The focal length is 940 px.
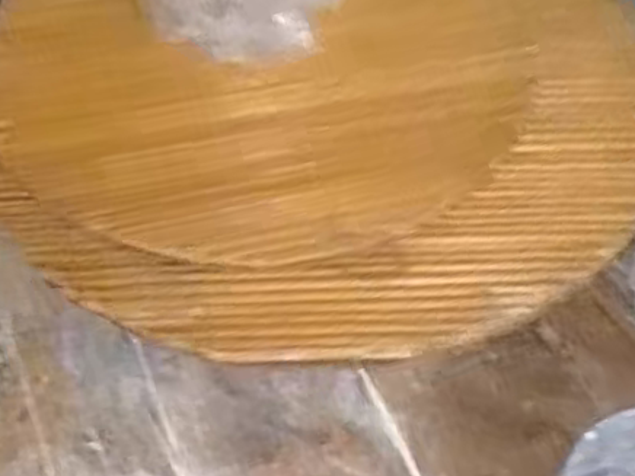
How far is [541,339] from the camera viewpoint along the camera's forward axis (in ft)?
2.205

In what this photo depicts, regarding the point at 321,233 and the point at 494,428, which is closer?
the point at 321,233

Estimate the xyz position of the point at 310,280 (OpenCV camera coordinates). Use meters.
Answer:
(-0.004, 0.022, 0.504)

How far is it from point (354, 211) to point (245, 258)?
0.067 meters

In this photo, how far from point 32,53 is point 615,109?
37.7 cm

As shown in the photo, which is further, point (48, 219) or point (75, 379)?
point (75, 379)

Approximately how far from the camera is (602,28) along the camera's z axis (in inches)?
25.26

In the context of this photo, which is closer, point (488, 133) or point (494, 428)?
point (488, 133)

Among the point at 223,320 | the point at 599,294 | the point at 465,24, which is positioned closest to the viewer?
the point at 223,320

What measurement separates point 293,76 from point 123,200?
0.136 metres

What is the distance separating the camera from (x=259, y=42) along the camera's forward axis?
0.581m

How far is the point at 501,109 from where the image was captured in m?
0.576

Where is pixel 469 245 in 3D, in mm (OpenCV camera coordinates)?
(83, 3, 525)

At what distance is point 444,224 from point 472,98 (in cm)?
9.8

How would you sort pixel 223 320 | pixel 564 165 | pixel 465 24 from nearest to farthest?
pixel 223 320 < pixel 564 165 < pixel 465 24

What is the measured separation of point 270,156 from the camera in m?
0.543

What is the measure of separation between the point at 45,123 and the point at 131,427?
208 millimetres

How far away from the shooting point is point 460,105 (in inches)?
22.77

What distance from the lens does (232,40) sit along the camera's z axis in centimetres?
57.7

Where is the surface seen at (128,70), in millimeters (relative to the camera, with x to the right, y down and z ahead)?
(-121, -107, 588)

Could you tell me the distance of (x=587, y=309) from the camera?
2.238 ft

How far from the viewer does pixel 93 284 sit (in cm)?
51.0

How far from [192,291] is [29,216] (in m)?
0.112
